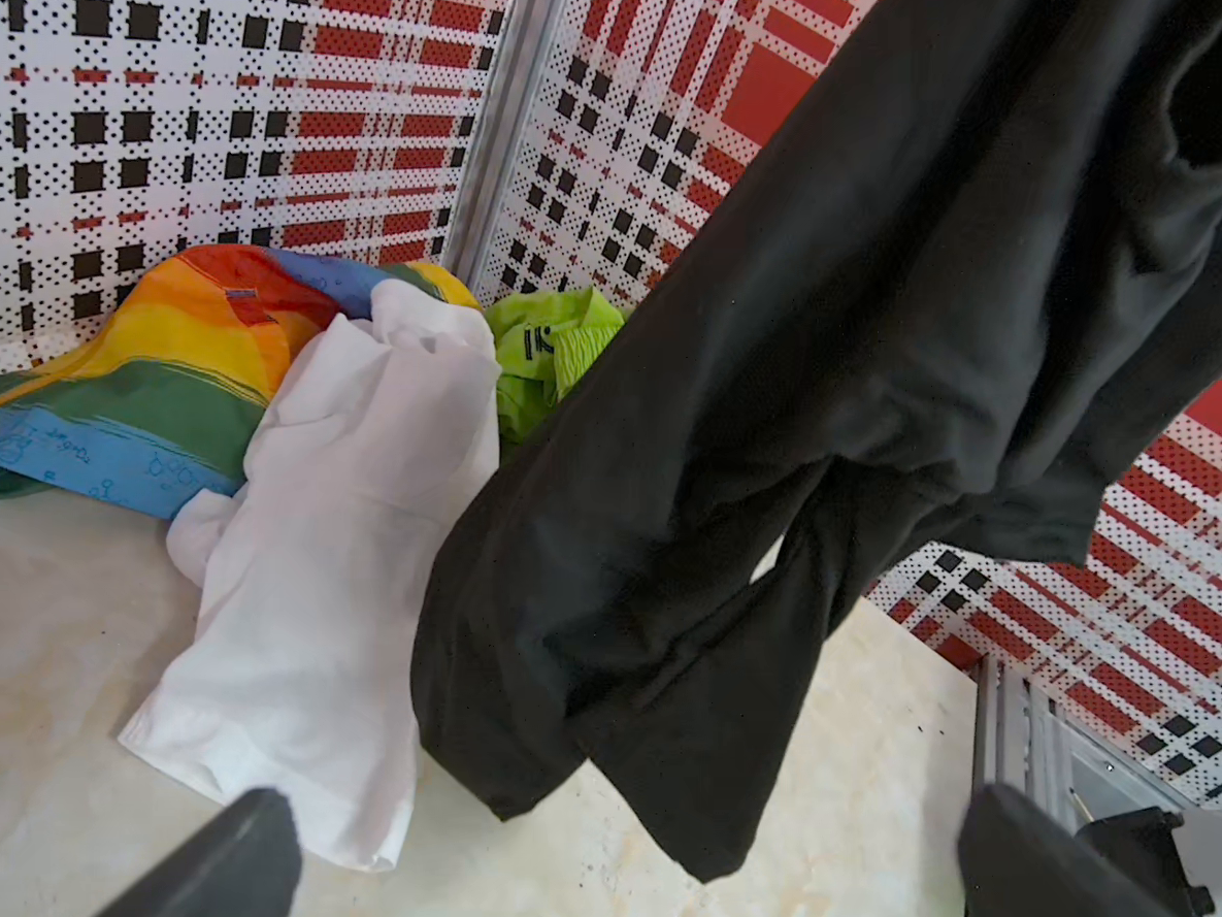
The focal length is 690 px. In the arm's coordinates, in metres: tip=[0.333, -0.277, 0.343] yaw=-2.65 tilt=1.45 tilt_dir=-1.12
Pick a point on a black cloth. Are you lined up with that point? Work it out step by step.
Black cloth: pixel (1119, 32)
Spot straight below the gripper: below the picture
Gap right in the picture ≈ 0.074 m
Gap up in the picture ≈ 0.118 m
Picture right, in the arm's axes = (cos(yaw), sin(yaw)) = (cos(-2.65), sin(-2.65)) = (-0.882, -0.472)
Picture up, in the arm's axes = (-sin(yaw), cos(yaw)) = (0.472, -0.882)
Move = gap right × picture right + gap up × picture up = 0.074 × (-0.882, -0.472) + 0.118 × (0.472, -0.882) = (-0.010, -0.139) m
Target = tip + move = (0.333, -0.277) + (-0.010, -0.139) = (0.323, -0.416) m
Length of the move = √((-0.010)² + (-0.139)²) = 0.139 m
Lined up (within 0.02 m)? 0.139 ≥ 0.02, so no
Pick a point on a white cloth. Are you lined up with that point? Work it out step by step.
White cloth: pixel (279, 707)
Spot straight below the gripper: below the picture
Gap right in the picture ≈ -0.096 m
Gap up in the picture ≈ 0.206 m
Picture right, in the arm's axes = (cos(yaw), sin(yaw)) = (cos(-2.65), sin(-2.65)) = (-0.882, -0.472)
Picture up, in the arm's axes = (-sin(yaw), cos(yaw)) = (0.472, -0.882)
Move = gap right × picture right + gap up × picture up = -0.096 × (-0.882, -0.472) + 0.206 × (0.472, -0.882) = (0.182, -0.136) m
Target = tip + move = (0.333, -0.277) + (0.182, -0.136) = (0.515, -0.413) m
Length of the move = √(0.182² + (-0.136)²) = 0.227 m
Lined up (within 0.02 m)? 0.227 ≥ 0.02, so no
